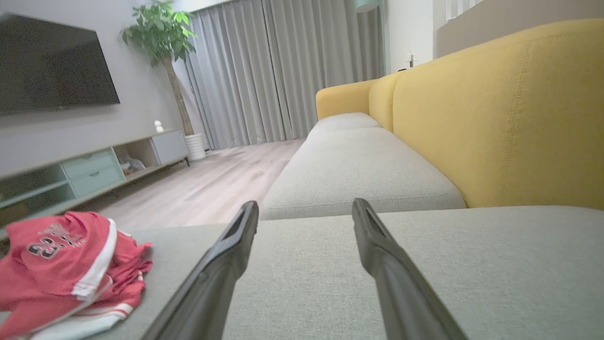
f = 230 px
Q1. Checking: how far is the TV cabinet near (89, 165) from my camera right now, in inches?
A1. The TV cabinet near (89, 165) sits about 72.8 inches away.

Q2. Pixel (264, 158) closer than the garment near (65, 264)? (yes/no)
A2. No

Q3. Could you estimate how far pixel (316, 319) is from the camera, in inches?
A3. 9.6 inches or so.

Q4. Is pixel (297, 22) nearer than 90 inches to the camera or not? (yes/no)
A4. No

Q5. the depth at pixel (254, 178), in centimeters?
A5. The depth is 209.9 centimeters.

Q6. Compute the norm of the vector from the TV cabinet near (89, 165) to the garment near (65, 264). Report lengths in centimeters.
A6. roughly 212.8 centimeters

